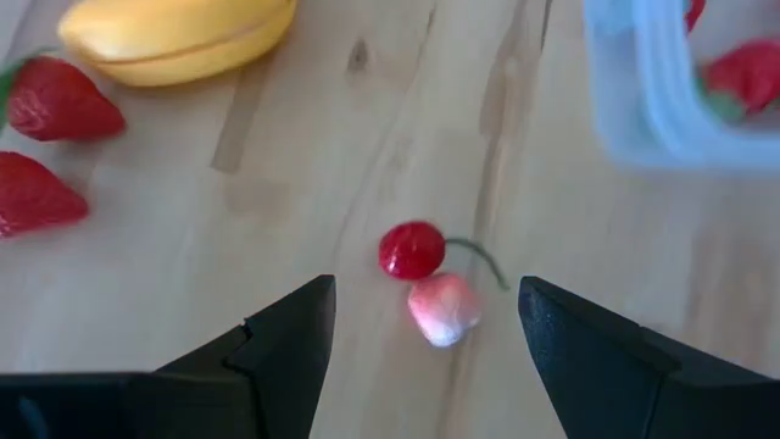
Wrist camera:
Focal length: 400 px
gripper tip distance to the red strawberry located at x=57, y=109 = 14.8 centimetres.
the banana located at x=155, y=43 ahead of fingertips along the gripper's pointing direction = 6.1 centimetres.
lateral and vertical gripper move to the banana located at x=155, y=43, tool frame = Left 9.8 centimetres and up 6.8 centimetres.
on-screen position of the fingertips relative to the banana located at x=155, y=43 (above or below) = Below.
